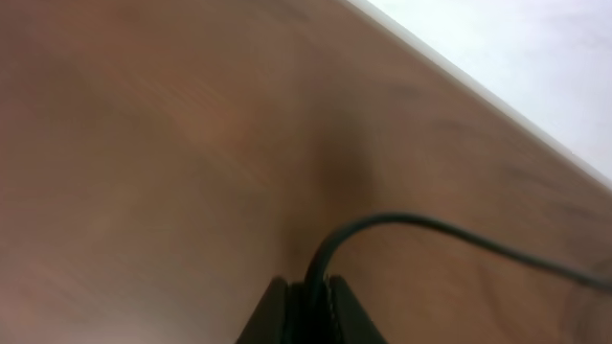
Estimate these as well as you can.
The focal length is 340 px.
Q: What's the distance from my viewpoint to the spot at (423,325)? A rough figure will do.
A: Roughly 36 cm
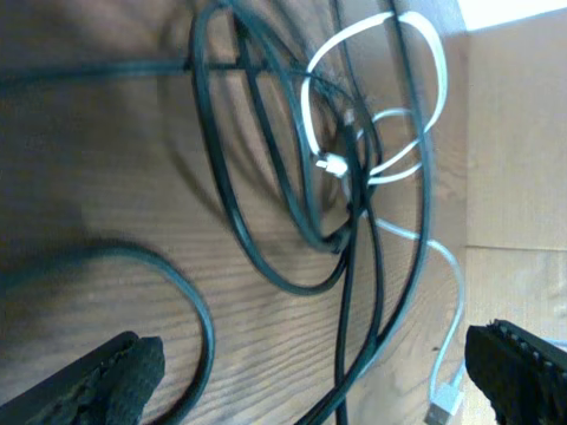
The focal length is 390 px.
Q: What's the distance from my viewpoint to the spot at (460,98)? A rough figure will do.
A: Roughly 62 cm
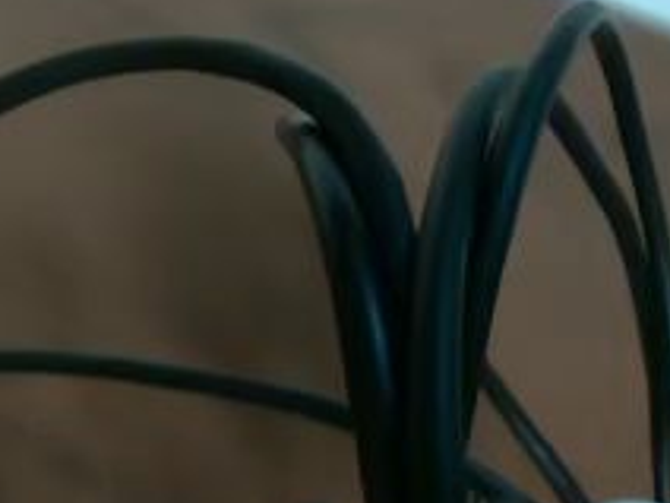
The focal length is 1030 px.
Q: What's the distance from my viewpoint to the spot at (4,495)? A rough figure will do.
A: Roughly 37 cm
